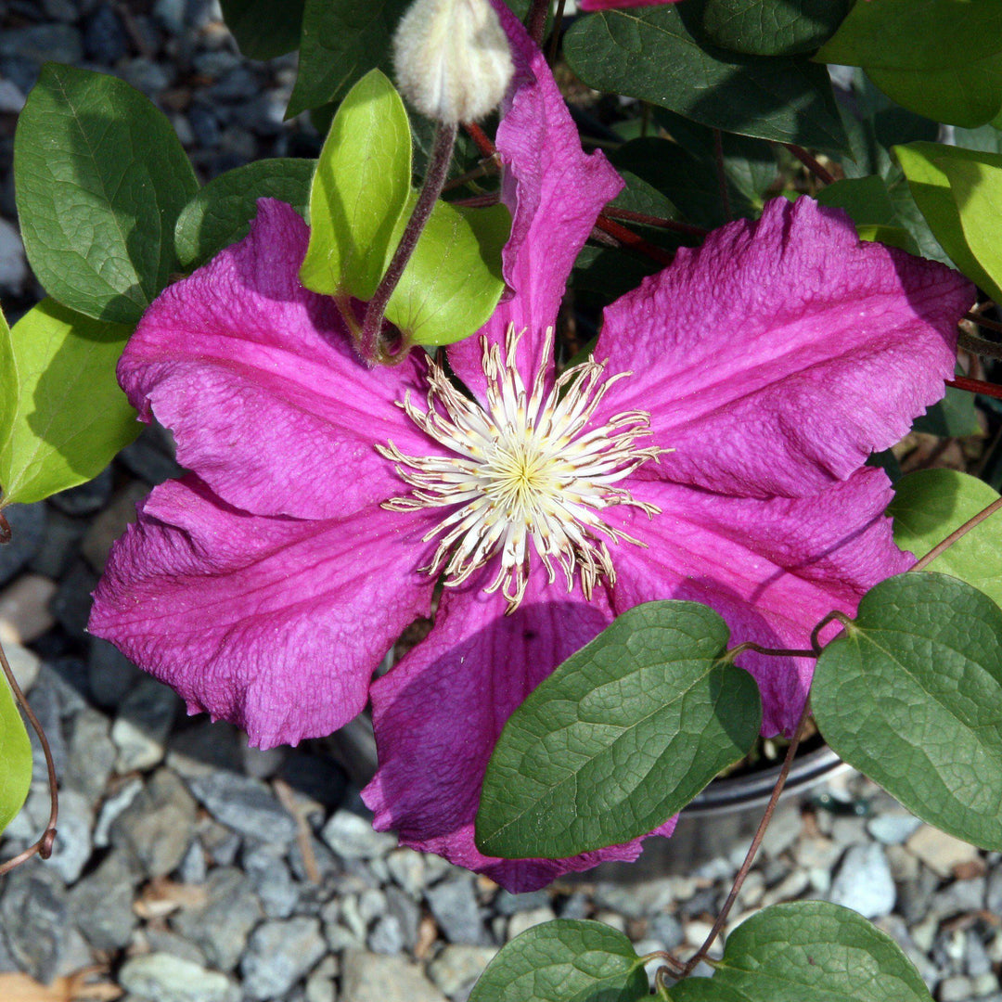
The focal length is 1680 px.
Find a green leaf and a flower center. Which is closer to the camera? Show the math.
Green leaf: pixel (618, 736), depth ~ 23.8 cm
Flower center: pixel (522, 472), depth ~ 27.3 cm
Depths: 23.8 < 27.3
Closer: green leaf
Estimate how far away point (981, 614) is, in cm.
23.2
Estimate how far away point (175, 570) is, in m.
0.25
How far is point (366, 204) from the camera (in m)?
0.23
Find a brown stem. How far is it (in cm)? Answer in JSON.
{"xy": [752, 847], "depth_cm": 25.9}
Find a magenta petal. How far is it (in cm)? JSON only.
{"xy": [781, 352], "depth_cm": 25.8}
